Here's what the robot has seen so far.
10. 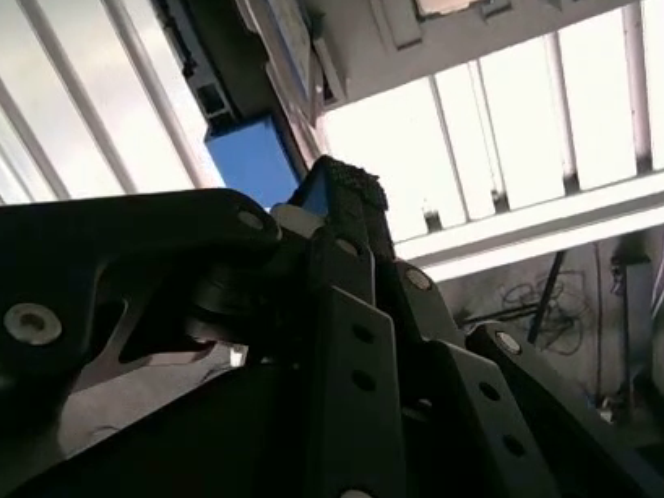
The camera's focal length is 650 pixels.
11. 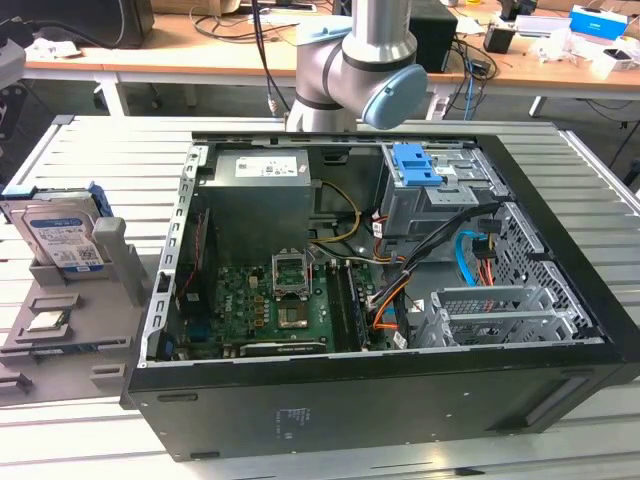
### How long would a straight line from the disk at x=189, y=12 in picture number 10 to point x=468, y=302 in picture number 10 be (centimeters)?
135.3 cm

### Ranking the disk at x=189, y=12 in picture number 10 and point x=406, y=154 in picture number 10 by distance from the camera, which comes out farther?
point x=406, y=154 in picture number 10

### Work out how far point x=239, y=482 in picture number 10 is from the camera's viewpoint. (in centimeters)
7.1 cm

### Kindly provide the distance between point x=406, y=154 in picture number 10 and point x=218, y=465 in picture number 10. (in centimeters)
30.4 cm

